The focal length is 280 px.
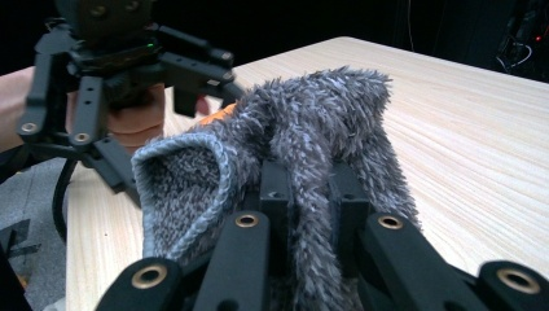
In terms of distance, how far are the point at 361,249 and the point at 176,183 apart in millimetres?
59

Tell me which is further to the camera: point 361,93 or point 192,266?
point 361,93

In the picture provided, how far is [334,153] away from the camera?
9.2 centimetres

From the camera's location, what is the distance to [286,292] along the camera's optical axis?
0.246 ft

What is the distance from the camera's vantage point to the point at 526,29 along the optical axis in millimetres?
1371

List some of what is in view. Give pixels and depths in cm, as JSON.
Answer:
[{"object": "fuzzy grey knitted sock", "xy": [311, 136], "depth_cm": 8.5}]

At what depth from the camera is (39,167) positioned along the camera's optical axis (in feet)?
5.425

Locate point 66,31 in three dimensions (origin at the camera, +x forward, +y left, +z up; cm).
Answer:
(16.7, 12.4, 7.4)

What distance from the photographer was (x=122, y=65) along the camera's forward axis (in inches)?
6.99

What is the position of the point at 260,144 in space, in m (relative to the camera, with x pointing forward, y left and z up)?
(0.091, 0.004, 0.003)

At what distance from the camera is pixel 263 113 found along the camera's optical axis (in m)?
0.091

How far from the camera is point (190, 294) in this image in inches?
2.58

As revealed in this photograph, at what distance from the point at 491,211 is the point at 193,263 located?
257mm

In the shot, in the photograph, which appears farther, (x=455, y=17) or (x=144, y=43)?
(x=455, y=17)

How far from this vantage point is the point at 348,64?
0.530m

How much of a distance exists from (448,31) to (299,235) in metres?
1.676

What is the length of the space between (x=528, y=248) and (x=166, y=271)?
0.835 feet

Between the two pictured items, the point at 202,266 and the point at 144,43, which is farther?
the point at 144,43
